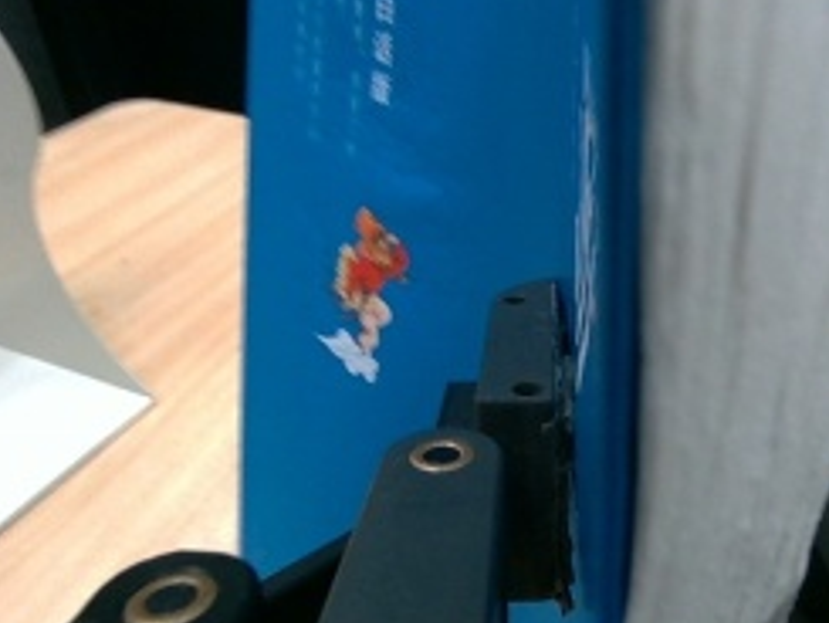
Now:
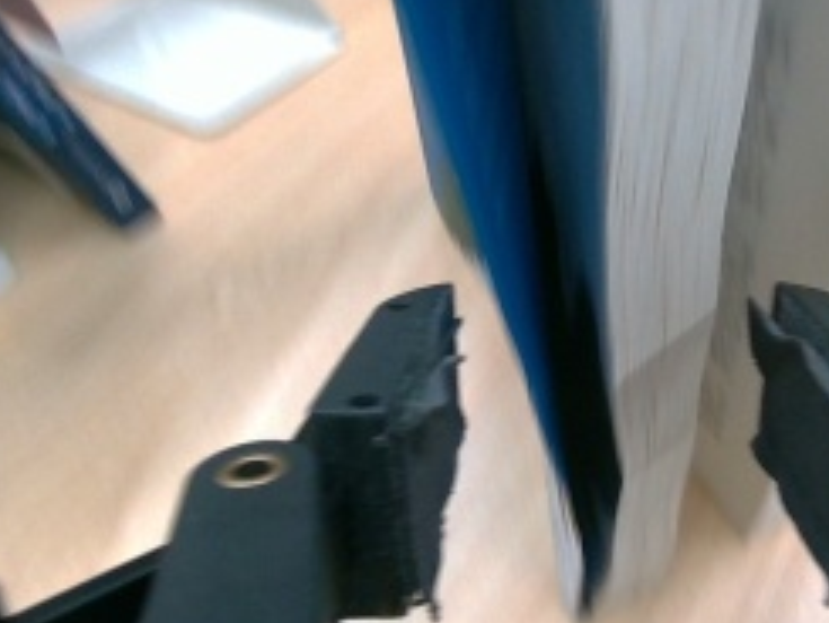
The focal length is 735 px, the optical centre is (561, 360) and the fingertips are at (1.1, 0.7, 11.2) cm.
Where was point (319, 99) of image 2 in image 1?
[119, 472]
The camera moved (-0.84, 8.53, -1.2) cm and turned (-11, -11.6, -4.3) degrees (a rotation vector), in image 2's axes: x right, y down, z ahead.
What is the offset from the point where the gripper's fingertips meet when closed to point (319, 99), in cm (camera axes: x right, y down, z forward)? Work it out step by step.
In image 1: (119, 472)
Lens distortion: small
Corrected for the turn = (119, 472) rotated by (11, 11.6, 4.3) degrees = (303, 301)
Parallax in y = 301 - 99 = 202 px
Pixels from centre = 301 - 360 = -59 px
Depth = (focal length * move down - pixels from centre * move ahead) / parallax = (735 * 8.53 - (-59) * (-1.2)) / 202 = (6269.55 - 70.8) / 202 = 6198.75 / 202 = 30.7 cm
Right of the camera = (x - centre x) * depth / focal length = (319 - 561) * 30.7 / 735 = -10.1 cm
Down from the camera = (y - centre y) * depth / focal length = (99 - 360) * 30.7 / 735 = -10.9 cm
From the fingertips = (right, down, depth) - fingertips = (-10.1, -10.9, 30.7) - (1.1, 0.7, 11.2) = (-11.2, -11.6, 19.5) cm
Would closing now pinch that exact spot? no
